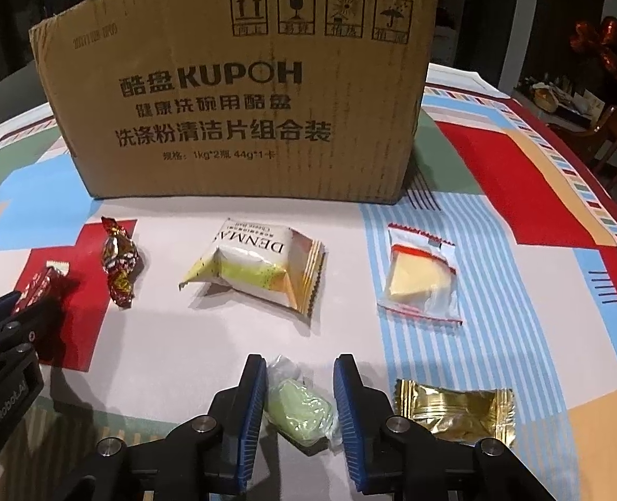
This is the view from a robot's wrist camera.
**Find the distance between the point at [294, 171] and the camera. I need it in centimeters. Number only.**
19.0

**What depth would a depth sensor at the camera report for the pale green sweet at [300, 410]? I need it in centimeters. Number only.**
10.7

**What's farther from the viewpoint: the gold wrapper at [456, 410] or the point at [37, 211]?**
point at [37, 211]

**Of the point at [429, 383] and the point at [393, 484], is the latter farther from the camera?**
No

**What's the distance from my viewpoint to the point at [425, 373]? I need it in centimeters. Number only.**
13.0

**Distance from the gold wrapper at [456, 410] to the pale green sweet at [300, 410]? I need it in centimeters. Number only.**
6.5

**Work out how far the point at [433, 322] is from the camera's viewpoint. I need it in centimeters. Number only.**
14.8

